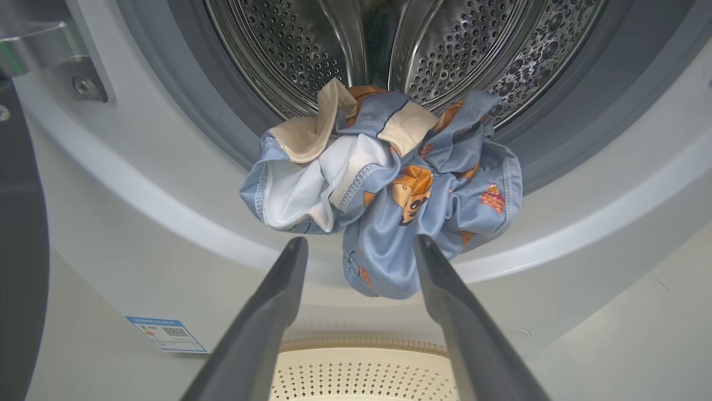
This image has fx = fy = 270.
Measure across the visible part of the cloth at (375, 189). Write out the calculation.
Physical size ≈ 18.5 cm
Opposite edges: (246, 179), (520, 201)
Apparent size = √((520 - 246)² + (201 - 179)²) = 275 px
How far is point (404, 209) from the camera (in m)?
0.173
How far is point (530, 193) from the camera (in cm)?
21.2
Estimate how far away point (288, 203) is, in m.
0.175
